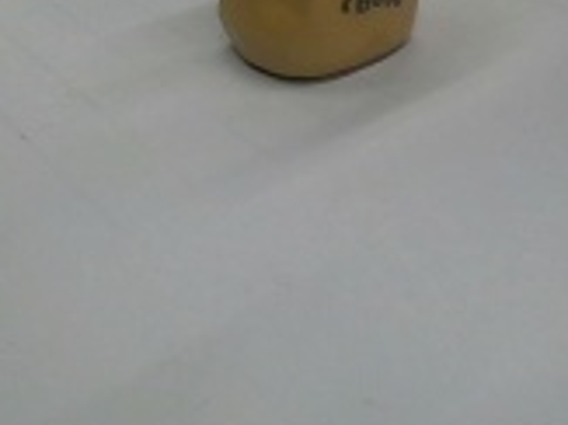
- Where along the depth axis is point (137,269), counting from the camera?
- ~22 centimeters.
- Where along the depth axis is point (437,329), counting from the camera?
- ~20 centimeters.
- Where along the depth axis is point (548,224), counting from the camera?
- ~23 centimeters.
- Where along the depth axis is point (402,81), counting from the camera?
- ~30 centimeters.
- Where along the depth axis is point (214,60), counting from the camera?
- ~32 centimeters.
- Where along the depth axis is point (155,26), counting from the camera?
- ~35 centimeters.
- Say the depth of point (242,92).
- ~30 centimeters.
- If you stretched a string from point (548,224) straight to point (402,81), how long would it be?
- ~10 centimeters.
